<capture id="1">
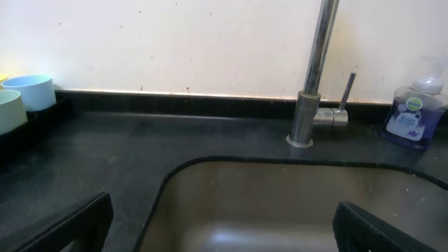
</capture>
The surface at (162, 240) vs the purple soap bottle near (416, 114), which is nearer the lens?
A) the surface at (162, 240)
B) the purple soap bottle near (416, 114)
A
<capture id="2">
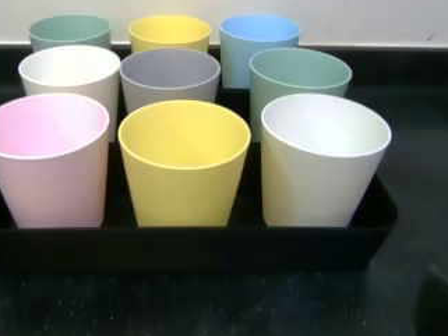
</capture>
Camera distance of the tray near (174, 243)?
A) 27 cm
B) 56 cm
A
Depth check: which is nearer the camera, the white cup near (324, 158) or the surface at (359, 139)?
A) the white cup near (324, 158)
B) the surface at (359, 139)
A
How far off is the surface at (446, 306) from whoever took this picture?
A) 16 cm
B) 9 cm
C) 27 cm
B
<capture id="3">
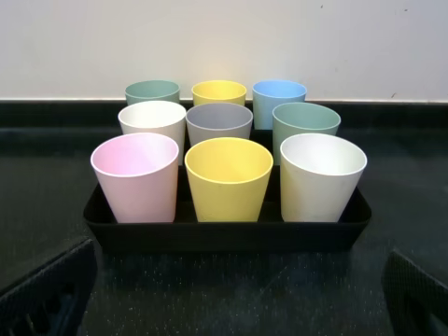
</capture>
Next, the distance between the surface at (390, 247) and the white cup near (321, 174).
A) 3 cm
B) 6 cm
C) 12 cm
C
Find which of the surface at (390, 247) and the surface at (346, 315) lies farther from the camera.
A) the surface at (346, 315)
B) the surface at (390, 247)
B
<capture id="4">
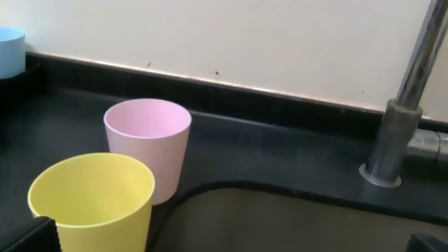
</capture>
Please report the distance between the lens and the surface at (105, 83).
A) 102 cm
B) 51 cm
B
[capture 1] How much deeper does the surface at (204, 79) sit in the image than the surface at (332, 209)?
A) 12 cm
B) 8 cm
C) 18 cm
B
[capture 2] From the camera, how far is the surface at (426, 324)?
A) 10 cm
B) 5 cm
A
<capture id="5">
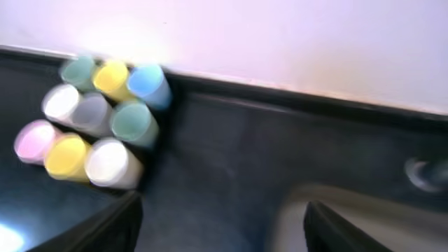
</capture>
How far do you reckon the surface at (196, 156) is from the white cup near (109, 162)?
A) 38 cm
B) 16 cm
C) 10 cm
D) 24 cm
B
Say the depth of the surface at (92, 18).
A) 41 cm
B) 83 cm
A
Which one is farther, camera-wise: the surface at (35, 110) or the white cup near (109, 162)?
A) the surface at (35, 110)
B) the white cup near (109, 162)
A
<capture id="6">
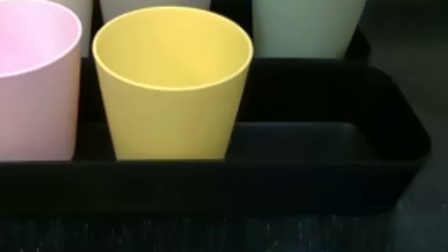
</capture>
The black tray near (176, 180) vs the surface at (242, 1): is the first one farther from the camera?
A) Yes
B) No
B
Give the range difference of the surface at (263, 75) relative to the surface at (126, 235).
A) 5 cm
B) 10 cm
A
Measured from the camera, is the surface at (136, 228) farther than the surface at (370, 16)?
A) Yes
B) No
B
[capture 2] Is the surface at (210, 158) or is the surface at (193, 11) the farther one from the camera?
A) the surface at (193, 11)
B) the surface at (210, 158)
A
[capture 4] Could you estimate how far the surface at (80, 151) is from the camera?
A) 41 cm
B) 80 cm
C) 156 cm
A
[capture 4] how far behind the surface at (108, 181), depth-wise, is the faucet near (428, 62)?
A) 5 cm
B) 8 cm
B
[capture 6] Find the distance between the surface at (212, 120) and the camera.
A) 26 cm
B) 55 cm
A
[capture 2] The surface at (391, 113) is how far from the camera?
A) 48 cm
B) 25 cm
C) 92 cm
A
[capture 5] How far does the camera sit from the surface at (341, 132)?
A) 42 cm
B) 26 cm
A
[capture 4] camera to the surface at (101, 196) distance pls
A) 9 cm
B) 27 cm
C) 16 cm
B
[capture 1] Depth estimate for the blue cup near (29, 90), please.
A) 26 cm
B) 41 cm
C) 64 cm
B
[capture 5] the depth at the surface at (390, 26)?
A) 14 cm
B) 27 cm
B
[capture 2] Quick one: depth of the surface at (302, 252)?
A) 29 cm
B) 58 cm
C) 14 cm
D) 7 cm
A
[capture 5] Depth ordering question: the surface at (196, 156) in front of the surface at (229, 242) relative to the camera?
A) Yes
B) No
B
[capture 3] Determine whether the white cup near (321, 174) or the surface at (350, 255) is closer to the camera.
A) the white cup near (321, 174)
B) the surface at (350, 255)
A
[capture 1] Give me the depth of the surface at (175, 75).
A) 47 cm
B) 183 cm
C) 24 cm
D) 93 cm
A
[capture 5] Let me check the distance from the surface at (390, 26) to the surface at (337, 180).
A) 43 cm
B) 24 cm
B
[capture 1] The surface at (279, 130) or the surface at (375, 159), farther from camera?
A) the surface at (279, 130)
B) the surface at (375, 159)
A
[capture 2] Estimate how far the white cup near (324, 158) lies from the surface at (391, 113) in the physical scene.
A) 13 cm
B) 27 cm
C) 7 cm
B
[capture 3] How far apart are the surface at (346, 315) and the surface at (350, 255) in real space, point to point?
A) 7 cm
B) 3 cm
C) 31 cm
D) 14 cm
A
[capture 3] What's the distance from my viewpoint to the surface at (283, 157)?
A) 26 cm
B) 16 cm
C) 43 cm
A
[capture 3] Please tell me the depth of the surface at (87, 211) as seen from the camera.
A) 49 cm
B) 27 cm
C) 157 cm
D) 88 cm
B
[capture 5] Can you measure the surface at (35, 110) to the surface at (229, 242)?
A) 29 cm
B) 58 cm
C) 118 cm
B
